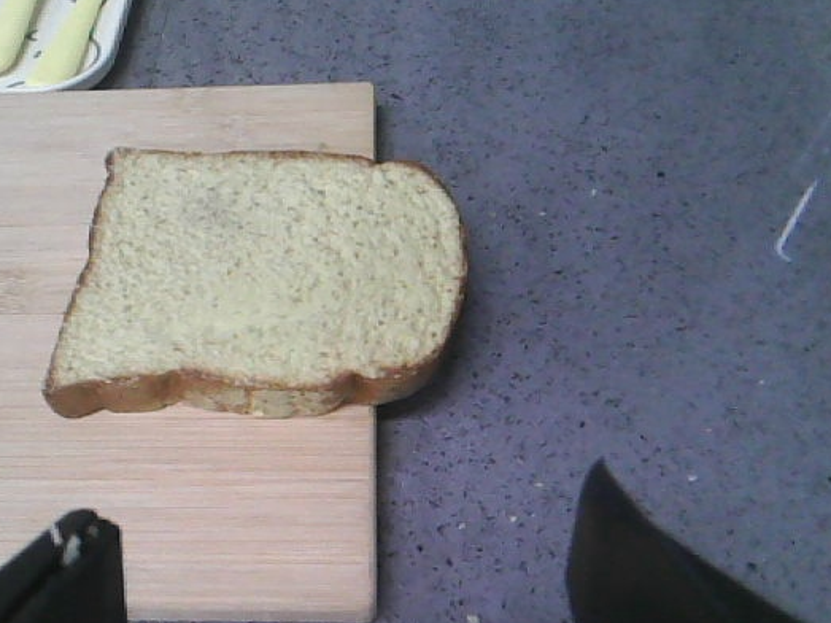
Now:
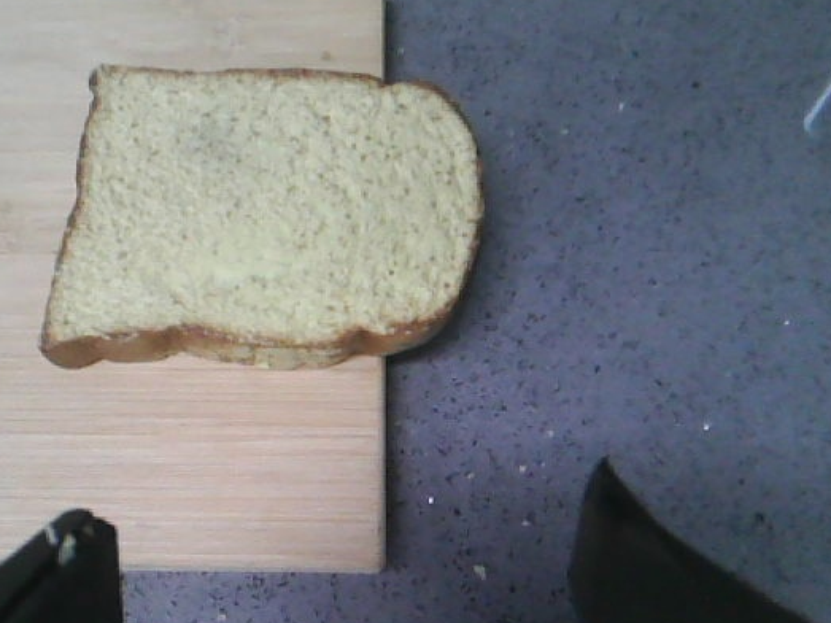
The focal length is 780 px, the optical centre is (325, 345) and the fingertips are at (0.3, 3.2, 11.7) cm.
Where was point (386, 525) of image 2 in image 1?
[377, 571]
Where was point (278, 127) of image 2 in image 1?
[277, 199]
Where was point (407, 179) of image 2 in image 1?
[396, 242]
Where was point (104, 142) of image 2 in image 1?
[116, 212]
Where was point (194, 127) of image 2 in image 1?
[200, 200]
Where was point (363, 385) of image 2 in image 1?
[354, 432]
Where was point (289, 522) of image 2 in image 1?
[280, 563]
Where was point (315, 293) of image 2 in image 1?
[309, 341]
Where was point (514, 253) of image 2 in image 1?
[498, 319]
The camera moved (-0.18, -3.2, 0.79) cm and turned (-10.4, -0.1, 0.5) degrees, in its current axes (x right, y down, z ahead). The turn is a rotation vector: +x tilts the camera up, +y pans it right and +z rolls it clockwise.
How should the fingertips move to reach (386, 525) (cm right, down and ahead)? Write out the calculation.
Match in image 1: (377, 571)
Lens distortion: small
Without the rotation = (377, 571) rotated by (10.4, 0.1, -0.5) degrees = (378, 423)
Parallax in y = 423 - 525 = -102 px
Pixels from centre = 423 - 345 = 78 px
Depth = (focal length × move down - pixels from centre × move ahead) / parallax = (780 × (-3.2) - 78 × 0.79) / (-102) = (-2496 - 61.62) / (-102) = -2557.62 / (-102) = 25.1 cm
Right of the camera = (x - centre x) × depth / focal length = (386 - 325) × 25.1 / 780 = 2.0 cm
Down from the camera = (y - centre y) × depth / focal length = (525 - 345) × 25.1 / 780 = 5.8 cm
Offset = (right, down, depth) - fingertips = (2.0, 5.8, 25.1) - (0.3, 3.2, 11.7) = (1.7, 2.6, 13.4) cm
Between the fingers? no
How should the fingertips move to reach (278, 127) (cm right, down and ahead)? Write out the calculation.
Match in image 1: (277, 199)
Lens distortion: small
Without the rotation = (277, 199) rotated by (10.4, 0.1, -0.5) degrees = (274, 46)
Parallax in y = 46 - 127 = -81 px
Pixels from centre = 46 - 345 = -299 px
Depth = (focal length × move down - pixels from centre × move ahead) / parallax = (780 × (-3.2) - (-299) × 0.79) / (-81) = (-2496 - (-236.21)) / (-81) = -2259.79 / (-81) = 27.9 cm
Right of the camera = (x - centre x) × depth / focal length = (278 - 325) × 27.9 / 780 = -1.7 cm
Down from the camera = (y - centre y) × depth / focal length = (127 - 345) × 27.9 / 780 = -7.8 cm
Offset = (right, down, depth) - fingertips = (-1.7, -7.8, 27.9) - (0.3, 3.2, 11.7) = (-2.0, -11.0, 16.2) cm
Between the fingers? no
